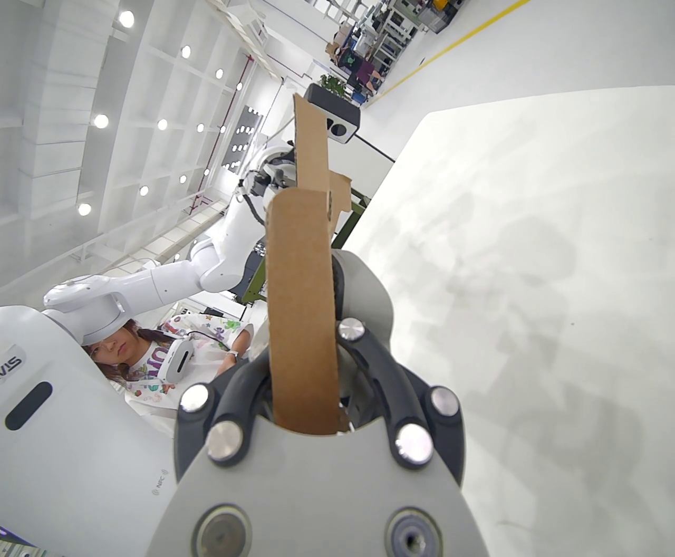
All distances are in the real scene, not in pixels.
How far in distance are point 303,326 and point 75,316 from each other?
24.35 inches

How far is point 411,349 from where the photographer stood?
1.000ft

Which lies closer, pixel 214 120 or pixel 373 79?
pixel 373 79

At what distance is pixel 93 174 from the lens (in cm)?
423.4

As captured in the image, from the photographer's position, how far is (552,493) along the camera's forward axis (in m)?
0.129

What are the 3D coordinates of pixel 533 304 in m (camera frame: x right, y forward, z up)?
(0.164, 0.193, -0.030)

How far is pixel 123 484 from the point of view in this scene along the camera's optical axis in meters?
0.350

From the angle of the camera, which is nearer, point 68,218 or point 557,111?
point 557,111

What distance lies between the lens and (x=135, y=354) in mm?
867

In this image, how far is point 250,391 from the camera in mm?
72

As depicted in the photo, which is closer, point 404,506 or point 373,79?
point 404,506

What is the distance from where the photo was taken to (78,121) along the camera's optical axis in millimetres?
3505

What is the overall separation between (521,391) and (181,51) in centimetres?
636.9

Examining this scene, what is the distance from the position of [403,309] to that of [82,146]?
5.669m

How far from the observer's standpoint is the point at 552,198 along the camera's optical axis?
21.4 cm

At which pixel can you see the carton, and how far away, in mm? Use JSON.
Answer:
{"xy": [301, 316], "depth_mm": 86}

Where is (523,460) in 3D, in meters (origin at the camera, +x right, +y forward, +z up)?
(0.129, 0.152, -0.127)

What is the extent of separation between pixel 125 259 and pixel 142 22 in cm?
446.1
